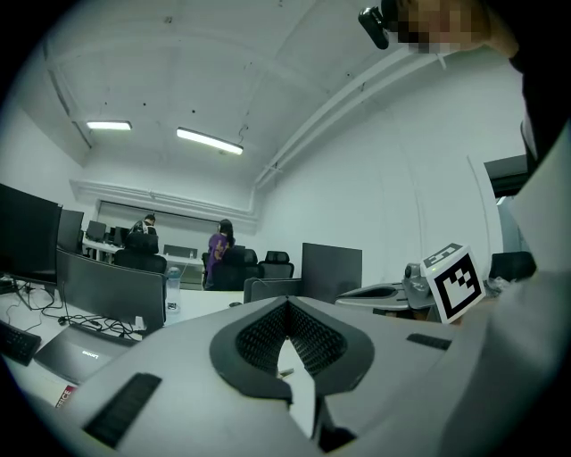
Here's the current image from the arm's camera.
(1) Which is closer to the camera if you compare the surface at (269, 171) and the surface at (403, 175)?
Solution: the surface at (403, 175)
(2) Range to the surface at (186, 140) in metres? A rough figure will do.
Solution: roughly 2.3 meters
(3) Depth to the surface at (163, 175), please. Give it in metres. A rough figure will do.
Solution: roughly 2.5 meters
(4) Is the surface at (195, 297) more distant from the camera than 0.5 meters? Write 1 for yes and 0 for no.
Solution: 1
